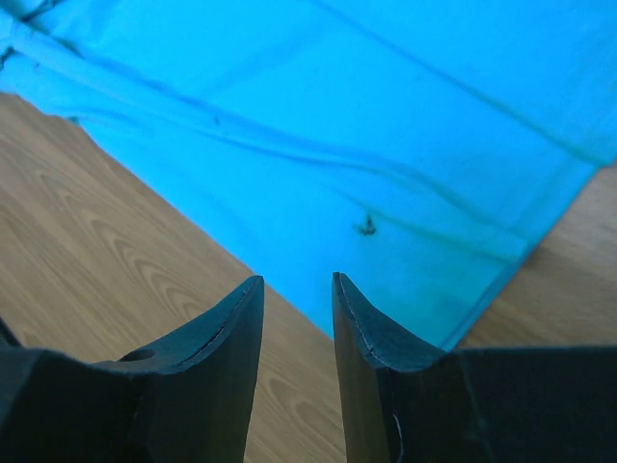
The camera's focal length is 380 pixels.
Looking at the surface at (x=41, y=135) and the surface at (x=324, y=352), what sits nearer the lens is the surface at (x=324, y=352).
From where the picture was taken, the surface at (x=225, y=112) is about 10in away.
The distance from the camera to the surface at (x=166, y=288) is 12in.
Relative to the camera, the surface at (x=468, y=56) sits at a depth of 7in.
